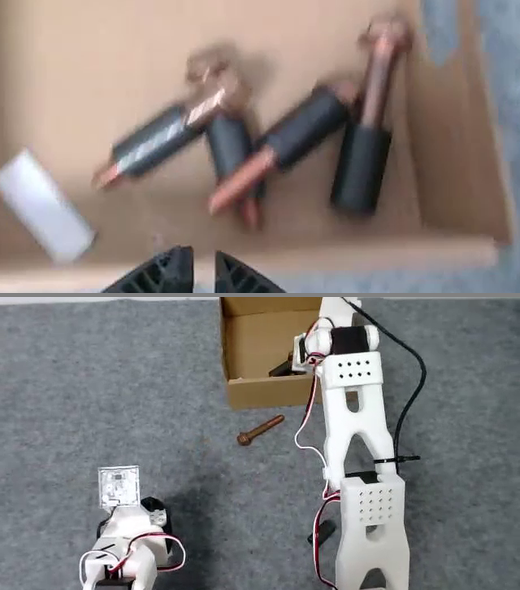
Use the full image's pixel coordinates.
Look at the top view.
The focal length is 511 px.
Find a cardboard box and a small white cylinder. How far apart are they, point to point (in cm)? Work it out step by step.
Cardboard box: at (453, 77), depth ≈ 17.2 cm
Small white cylinder: at (45, 204), depth ≈ 21.9 cm
Offset in the image plane ≈ 16.1 cm
Depth offset = 21.9 - 17.2 = 4.7 cm
Distance = sqrt(offset in the image plane^2 + depth offset^2) = sqrt(16.1^2 + 4.7^2) = 16.8 cm
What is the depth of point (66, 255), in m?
0.217
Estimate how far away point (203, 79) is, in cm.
20.4
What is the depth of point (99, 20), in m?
0.227
